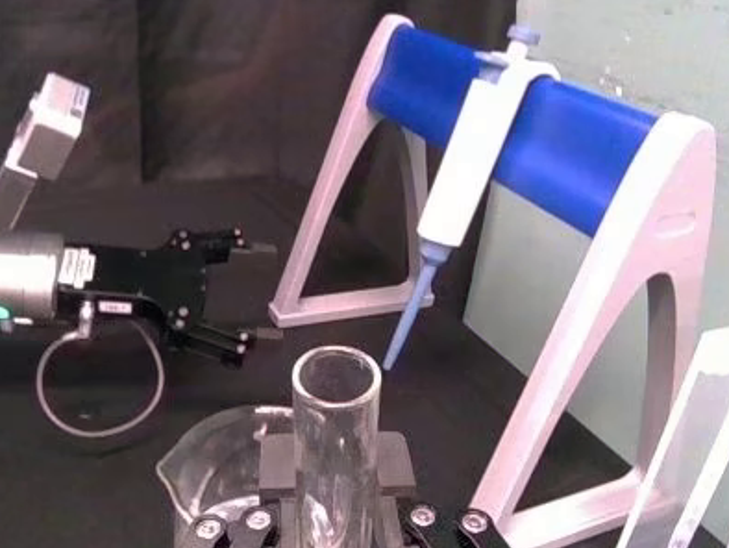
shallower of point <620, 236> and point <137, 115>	point <620, 236>
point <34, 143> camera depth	0.36 metres
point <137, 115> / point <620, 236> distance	0.64 metres
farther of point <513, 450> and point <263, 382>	point <263, 382>
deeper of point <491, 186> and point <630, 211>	point <491, 186>
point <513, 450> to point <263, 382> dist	0.23 metres
